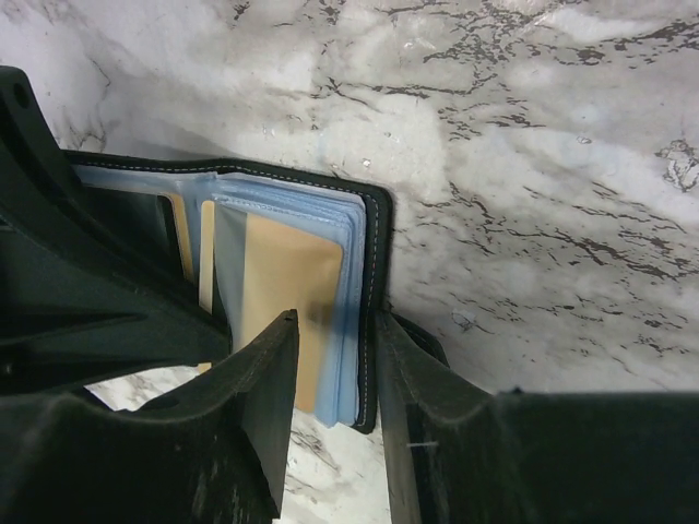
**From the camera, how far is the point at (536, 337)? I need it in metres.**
About 0.125 m.

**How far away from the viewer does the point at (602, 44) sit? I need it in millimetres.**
About 92 mm.

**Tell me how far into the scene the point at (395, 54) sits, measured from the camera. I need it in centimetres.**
About 11.5 cm.

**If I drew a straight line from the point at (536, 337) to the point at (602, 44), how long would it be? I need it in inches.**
About 3.0 in.

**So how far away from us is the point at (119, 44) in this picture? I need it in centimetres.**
About 17.0 cm.

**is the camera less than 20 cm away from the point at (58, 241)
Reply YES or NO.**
YES.

